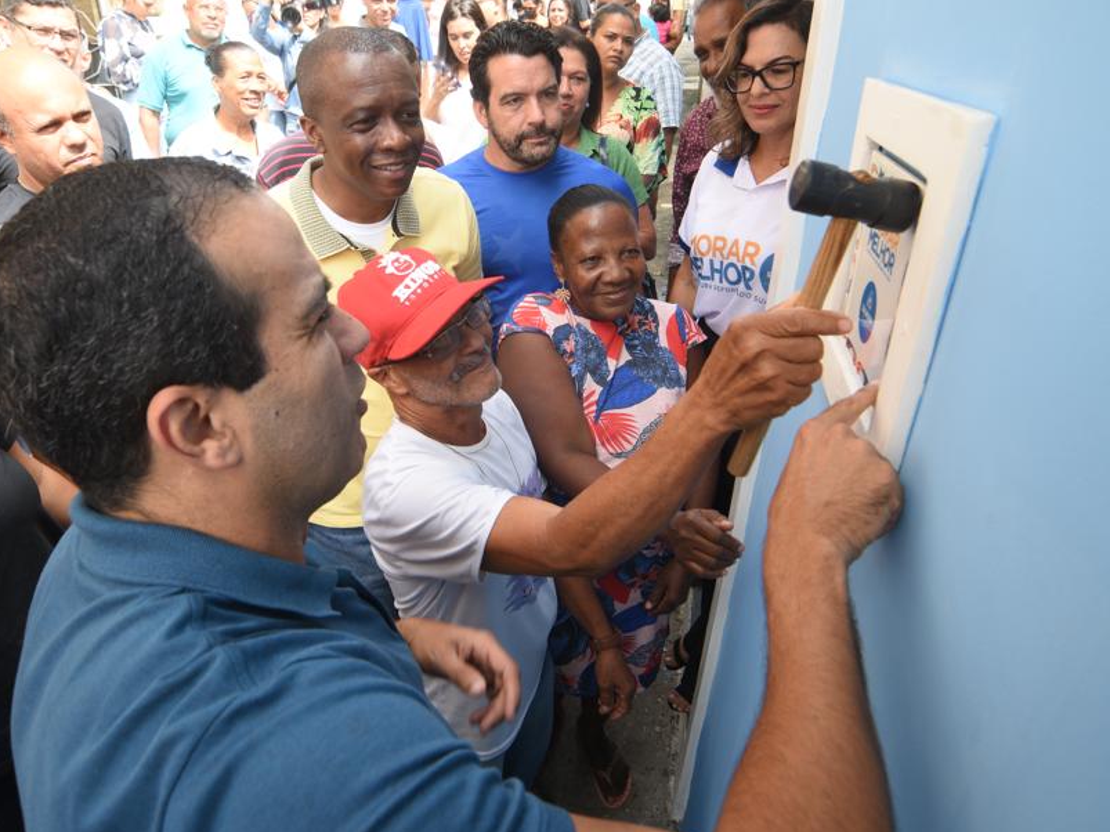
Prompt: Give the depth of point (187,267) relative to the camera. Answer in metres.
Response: 0.82 m

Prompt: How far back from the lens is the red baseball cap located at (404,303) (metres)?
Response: 1.32 m

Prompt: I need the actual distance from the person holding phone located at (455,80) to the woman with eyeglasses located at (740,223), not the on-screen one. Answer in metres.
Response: 2.17 m

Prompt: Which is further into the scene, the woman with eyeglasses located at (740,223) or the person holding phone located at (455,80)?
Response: the person holding phone

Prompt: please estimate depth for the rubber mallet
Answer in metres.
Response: 0.83 m

